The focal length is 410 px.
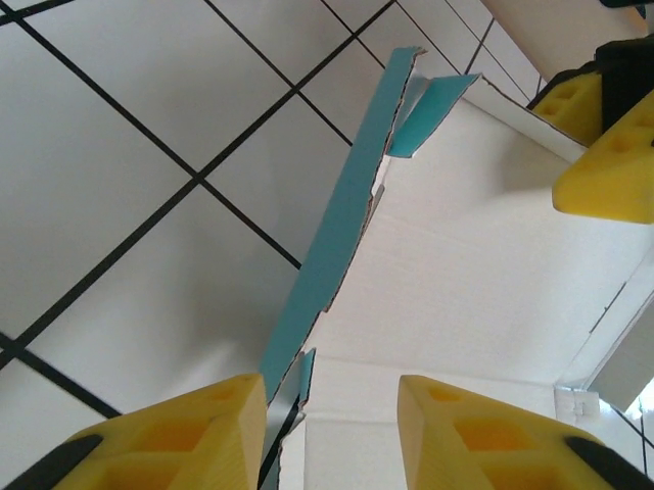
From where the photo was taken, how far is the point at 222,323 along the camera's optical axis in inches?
6.88

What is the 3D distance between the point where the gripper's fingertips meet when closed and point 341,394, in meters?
0.107

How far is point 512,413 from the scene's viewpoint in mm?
70

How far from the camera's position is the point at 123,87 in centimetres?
18.8

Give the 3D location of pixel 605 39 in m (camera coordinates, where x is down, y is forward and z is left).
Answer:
(-0.268, 0.515, -0.360)

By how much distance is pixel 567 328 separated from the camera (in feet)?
0.829

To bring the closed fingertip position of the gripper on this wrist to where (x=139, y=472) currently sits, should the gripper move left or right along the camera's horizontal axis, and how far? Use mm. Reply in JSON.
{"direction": "left", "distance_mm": 28}

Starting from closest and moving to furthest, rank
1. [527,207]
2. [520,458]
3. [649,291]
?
[520,458]
[527,207]
[649,291]

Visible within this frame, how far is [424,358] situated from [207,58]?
204 mm

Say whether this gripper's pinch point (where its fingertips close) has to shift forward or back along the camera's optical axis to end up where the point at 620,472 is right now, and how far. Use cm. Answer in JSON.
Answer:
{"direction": "back", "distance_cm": 3.9}

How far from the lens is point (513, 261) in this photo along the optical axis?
20.8 cm

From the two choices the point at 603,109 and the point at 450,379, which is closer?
the point at 603,109

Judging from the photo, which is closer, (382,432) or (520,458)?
(520,458)

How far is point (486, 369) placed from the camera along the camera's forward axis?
0.241 meters

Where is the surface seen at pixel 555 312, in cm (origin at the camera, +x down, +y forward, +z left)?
(3.9, 24.1, -13.8)

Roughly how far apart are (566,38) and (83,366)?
645 mm

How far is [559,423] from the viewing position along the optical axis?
68 mm

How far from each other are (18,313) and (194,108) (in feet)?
0.404

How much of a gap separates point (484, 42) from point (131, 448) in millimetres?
534

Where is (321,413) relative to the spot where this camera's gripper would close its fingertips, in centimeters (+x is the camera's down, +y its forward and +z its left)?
(4.2, 9.1, 0.3)

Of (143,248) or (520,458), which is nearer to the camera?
(520,458)

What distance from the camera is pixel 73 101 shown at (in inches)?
6.79

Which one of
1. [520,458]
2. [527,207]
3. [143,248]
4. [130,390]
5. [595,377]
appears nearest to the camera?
[520,458]

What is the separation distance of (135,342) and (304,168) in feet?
0.427

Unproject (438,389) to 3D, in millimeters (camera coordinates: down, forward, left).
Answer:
(29, 81, -23)

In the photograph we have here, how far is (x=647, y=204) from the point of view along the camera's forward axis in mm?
155

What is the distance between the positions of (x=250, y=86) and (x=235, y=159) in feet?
0.179
